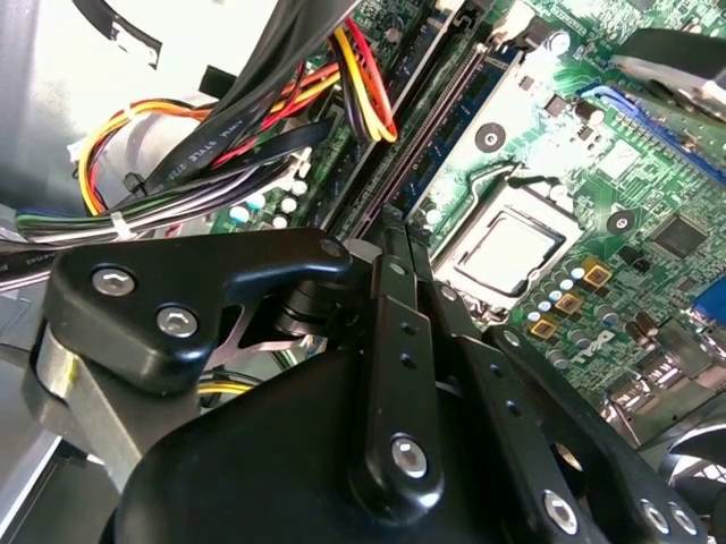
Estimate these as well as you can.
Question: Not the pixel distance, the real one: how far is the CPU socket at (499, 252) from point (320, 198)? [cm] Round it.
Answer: Around 8 cm

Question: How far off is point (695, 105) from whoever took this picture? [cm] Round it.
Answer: Around 12 cm

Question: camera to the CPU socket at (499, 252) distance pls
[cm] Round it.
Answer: Around 20 cm

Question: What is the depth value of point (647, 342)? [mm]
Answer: Around 221 mm

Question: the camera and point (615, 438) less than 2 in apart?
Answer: No

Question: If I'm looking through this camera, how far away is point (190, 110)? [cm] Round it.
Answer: Around 14 cm

